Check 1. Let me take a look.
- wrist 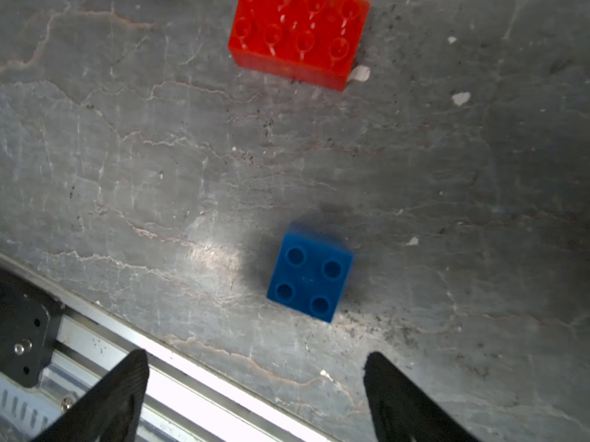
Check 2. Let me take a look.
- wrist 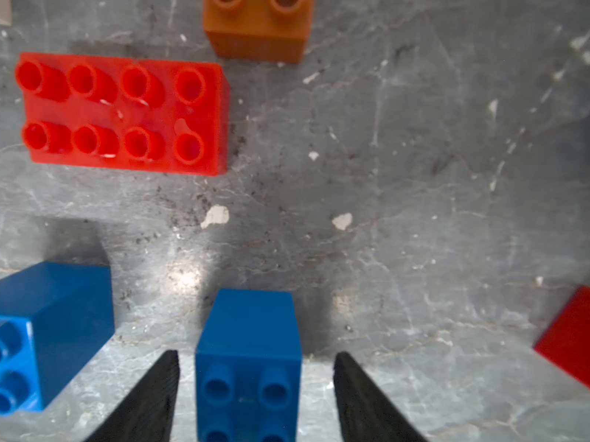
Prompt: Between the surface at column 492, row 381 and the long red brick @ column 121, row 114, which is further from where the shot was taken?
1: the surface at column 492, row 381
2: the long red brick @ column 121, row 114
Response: 1

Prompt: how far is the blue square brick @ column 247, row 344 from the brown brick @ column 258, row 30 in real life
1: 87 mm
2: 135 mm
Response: 1

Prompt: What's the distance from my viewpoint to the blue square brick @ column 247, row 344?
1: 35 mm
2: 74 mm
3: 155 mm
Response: 2

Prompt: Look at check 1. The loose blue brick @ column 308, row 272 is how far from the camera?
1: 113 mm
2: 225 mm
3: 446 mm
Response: 1

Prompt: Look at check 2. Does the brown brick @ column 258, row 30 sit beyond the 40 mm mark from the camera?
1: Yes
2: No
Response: 1

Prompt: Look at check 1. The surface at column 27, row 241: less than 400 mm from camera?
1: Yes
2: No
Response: 1

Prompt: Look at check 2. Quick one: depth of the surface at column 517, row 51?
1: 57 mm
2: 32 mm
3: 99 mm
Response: 3

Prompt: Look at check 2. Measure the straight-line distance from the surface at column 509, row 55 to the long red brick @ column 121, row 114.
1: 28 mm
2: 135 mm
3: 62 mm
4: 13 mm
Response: 2

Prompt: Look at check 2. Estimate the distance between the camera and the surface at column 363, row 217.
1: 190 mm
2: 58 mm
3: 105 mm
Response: 3

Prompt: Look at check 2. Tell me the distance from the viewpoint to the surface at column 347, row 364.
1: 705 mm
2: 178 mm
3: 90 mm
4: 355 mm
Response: 3

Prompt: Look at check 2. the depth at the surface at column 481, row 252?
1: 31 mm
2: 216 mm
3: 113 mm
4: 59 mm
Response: 3

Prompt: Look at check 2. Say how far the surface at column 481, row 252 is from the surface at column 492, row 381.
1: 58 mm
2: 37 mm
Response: 1

